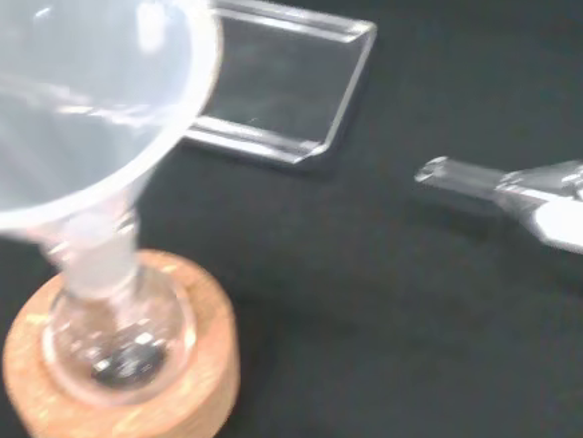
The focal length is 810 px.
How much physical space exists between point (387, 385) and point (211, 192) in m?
0.121

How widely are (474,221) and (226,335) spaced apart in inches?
5.06

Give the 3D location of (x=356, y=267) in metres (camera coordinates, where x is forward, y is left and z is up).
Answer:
(0.342, -0.027, -0.020)

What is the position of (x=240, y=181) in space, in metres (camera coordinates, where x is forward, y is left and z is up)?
(0.373, 0.023, 0.017)

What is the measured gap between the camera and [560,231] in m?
0.347

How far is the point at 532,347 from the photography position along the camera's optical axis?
0.316 meters

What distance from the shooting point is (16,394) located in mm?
270

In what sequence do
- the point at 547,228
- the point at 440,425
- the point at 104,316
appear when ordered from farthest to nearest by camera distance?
the point at 547,228 → the point at 440,425 → the point at 104,316

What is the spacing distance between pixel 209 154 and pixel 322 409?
140mm

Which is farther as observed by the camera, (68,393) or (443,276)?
(443,276)

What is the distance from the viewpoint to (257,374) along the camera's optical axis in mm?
310

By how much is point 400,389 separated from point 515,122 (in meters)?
0.158

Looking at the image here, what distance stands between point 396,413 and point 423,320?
0.140 ft

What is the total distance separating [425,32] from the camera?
0.439 m

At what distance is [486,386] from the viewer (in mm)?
306

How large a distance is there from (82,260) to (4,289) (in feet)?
0.405

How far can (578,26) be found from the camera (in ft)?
1.453

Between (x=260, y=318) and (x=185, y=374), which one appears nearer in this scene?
(x=185, y=374)

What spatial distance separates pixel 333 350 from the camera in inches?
12.47

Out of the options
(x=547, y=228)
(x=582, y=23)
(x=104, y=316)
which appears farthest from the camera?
(x=582, y=23)

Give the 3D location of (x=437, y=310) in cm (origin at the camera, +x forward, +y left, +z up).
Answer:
(32.8, -5.9, -3.7)

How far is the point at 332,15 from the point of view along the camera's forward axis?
44.9 centimetres

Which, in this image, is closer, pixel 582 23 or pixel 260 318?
pixel 260 318
